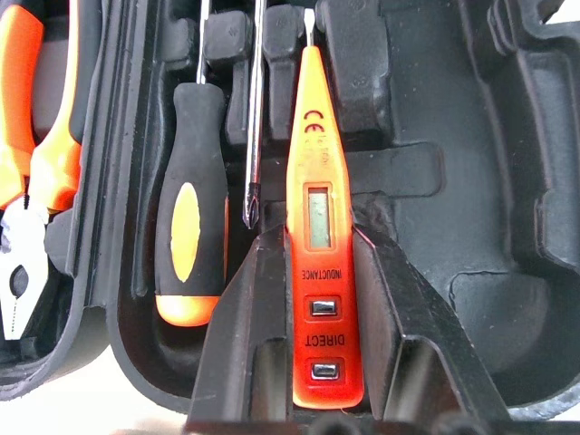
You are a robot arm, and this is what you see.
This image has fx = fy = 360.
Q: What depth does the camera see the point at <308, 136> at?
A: 9.9cm.
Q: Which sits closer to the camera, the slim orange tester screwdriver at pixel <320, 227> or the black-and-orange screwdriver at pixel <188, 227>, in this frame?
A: The slim orange tester screwdriver.
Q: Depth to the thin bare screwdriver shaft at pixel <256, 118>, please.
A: 12.0cm.
